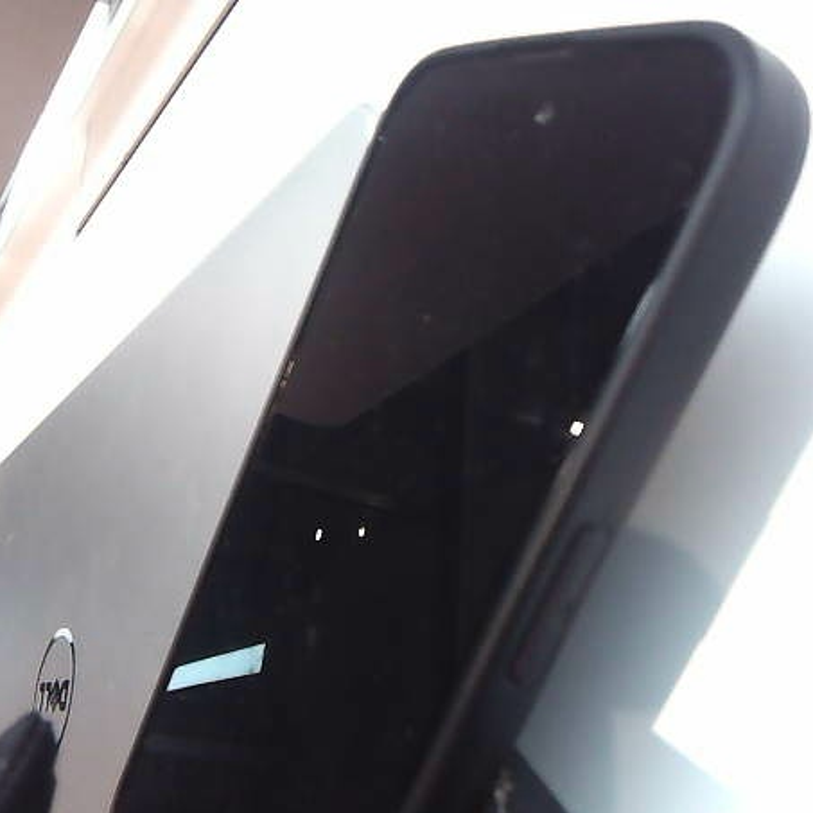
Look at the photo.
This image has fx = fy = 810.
(1) How much lateral travel brings the tool tip in line with the phone? Round it.
Solution: 0.03 m to the right.
(2) Moving forward 0.042 m along where it's aimed, does the hand stay short of the phone? (Y/N)
Solution: N
